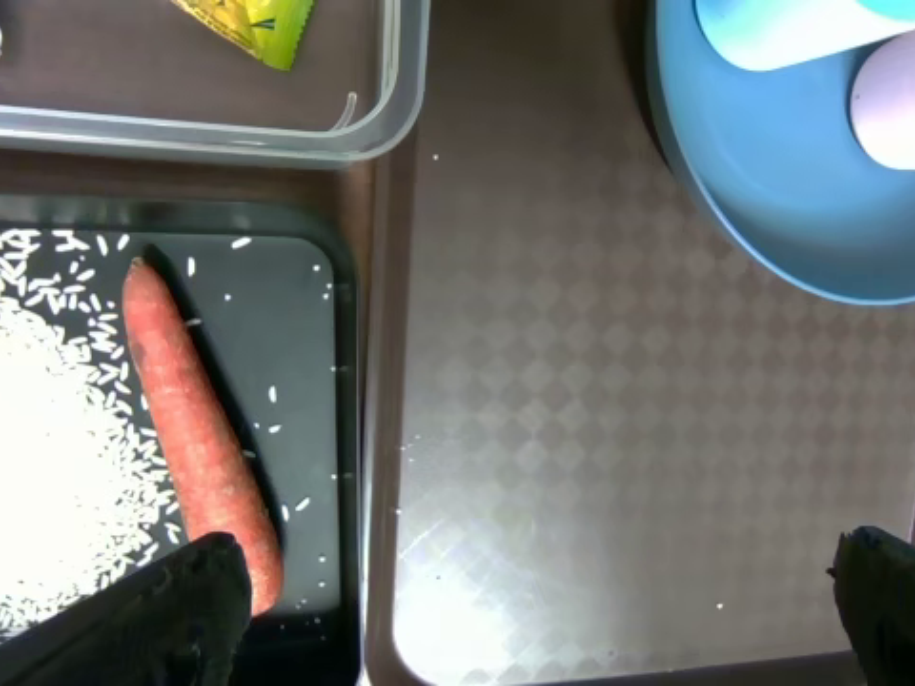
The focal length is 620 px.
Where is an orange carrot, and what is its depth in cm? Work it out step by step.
Pixel: (212, 477)
Endpoints: (129, 271), (262, 611)
Span in pixels = √((262 - 129)² + (611 - 271)²) = 365 px
Actual span ≈ 13.2 cm
Distance from the camera = focal length · actual span / span in pixels = 620 · 13.2 / 365 = 22.4 cm
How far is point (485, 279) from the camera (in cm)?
25.3
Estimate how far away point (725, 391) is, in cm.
28.8
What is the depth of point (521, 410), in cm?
26.4
